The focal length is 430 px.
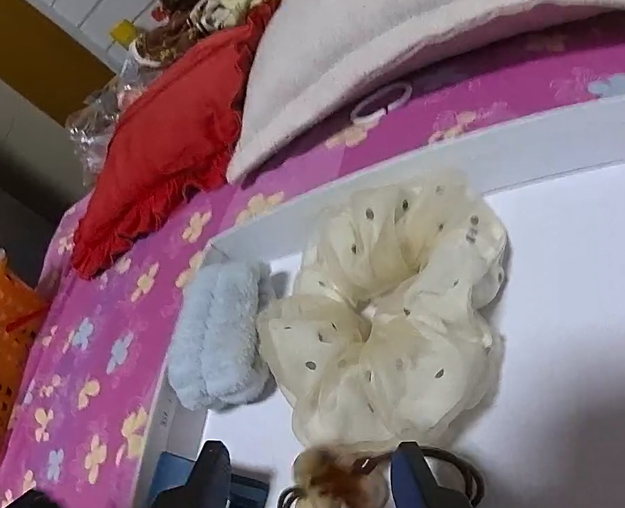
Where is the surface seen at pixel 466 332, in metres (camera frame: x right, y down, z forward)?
(0.052, 0.025, 0.135)

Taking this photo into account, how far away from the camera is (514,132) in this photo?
174mm

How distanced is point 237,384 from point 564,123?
0.193 metres

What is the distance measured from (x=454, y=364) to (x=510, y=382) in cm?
2.9

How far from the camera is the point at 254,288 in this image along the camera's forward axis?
0.224 m

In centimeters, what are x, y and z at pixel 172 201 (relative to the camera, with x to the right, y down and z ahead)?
(-14.5, -5.9, 43.1)

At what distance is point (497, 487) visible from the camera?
0.379 feet

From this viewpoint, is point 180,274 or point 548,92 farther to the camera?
point 180,274

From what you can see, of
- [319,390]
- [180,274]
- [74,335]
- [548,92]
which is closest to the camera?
[319,390]

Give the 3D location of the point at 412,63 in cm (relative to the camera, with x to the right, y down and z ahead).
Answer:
(6.9, -13.7, 27.4)

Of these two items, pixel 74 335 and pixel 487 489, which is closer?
pixel 487 489

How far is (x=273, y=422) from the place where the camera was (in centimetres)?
18.9

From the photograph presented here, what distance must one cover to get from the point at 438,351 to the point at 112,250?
1.437ft

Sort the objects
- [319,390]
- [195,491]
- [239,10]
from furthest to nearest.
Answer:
[239,10]
[319,390]
[195,491]

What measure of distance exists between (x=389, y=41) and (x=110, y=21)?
106.1 cm

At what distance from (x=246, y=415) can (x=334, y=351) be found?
3.11 inches

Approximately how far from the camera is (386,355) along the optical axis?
0.470 ft

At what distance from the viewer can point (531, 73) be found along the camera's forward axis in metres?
0.241

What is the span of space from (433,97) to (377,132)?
0.049 m

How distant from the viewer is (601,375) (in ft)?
0.385

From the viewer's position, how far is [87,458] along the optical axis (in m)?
0.277

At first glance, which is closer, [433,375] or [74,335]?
[433,375]

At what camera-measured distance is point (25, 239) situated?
3.932 ft
